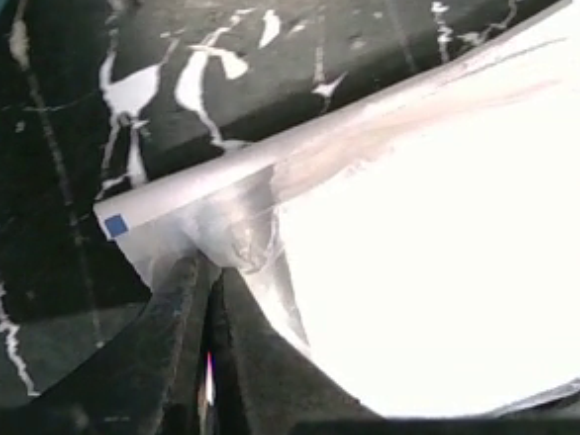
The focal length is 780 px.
Q: What's the distance from my viewpoint to pixel (80, 125)? Measure in millimetres. Digits only.
A: 123
Q: From the camera, how far is pixel (557, 190)? Measure in millimetres. Digits only.
A: 151
Q: More than 200 mm between the camera and pixel (274, 131)? Answer yes or no.
A: No
Q: Which is farther from the spot the photo was taken from, pixel (78, 20) or pixel (262, 368)?
A: pixel (78, 20)
